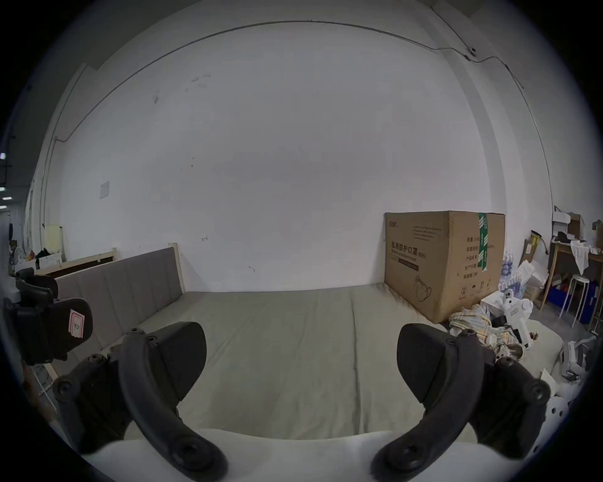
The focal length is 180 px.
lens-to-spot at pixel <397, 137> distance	40.6 inches
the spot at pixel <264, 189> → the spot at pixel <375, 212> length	29.3 inches
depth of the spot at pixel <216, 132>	41.0 inches
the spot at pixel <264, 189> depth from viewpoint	43.1 inches
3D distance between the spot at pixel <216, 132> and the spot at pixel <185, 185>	17.5 inches
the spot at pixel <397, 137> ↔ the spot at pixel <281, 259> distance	47.6 inches
